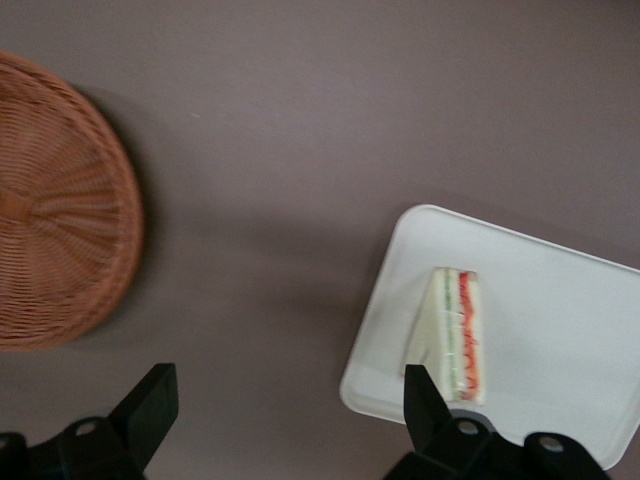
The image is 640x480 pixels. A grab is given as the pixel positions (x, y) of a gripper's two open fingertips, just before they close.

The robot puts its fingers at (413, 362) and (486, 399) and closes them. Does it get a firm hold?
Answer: Yes

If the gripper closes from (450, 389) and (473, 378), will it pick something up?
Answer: No

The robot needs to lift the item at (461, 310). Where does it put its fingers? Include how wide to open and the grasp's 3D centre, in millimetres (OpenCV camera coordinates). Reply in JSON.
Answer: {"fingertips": [[413, 359], [501, 363]], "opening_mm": 87, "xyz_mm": [132, 113, 376]}

